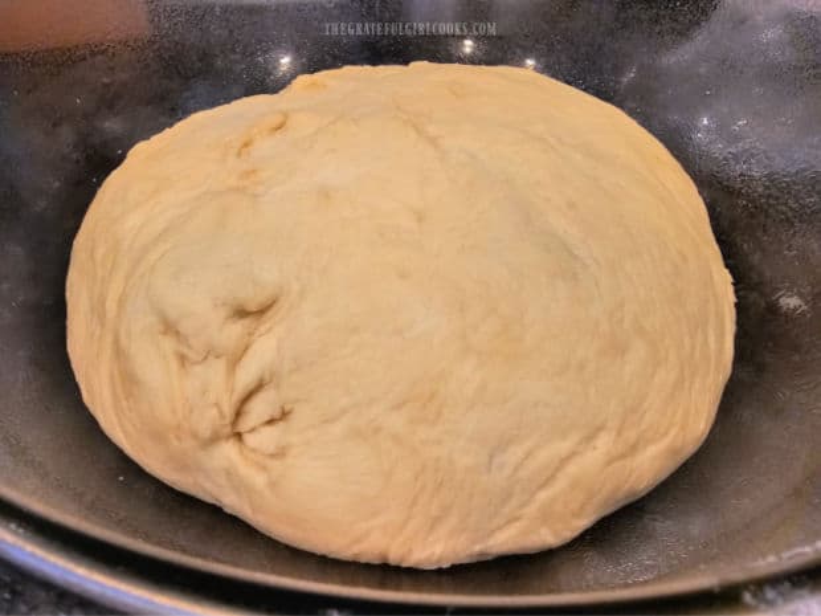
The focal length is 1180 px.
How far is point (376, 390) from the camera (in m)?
0.34
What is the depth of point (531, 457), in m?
0.34
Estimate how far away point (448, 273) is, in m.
0.34
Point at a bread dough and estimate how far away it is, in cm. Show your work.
Location: (401, 313)
Edges: (68, 302), (730, 318)
Apparent span = √((730 - 68)² + (318 - 302)²) = 662 px
Actual span ≈ 19.5 cm
Distance from the camera = focal length · actual span / apparent span = 1180 · 19.5 / 662 = 34.8 cm
